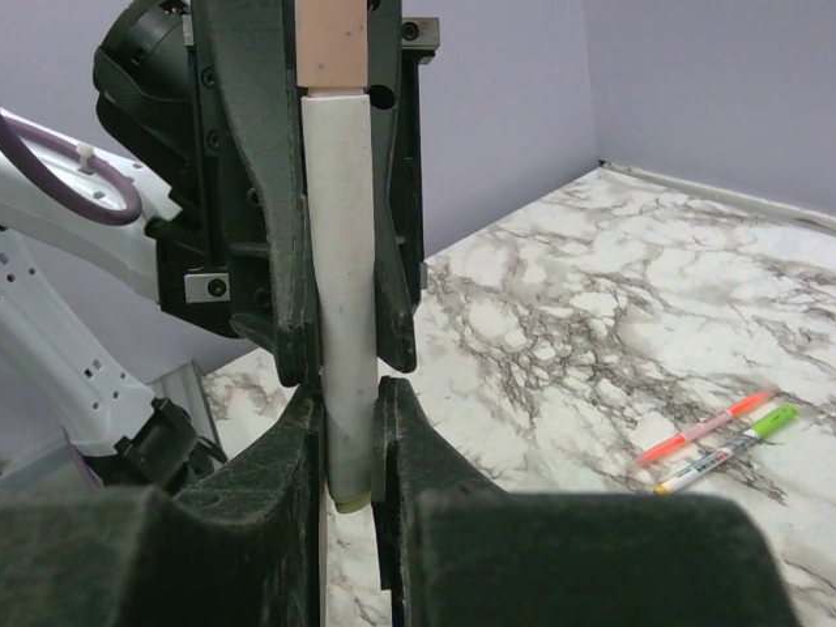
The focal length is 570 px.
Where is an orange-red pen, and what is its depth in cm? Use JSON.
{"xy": [753, 401], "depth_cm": 48.7}
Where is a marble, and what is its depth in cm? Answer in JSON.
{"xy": [632, 303], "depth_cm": 63.6}
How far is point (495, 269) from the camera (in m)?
0.775
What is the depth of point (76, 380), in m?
0.441
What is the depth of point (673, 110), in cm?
79.2
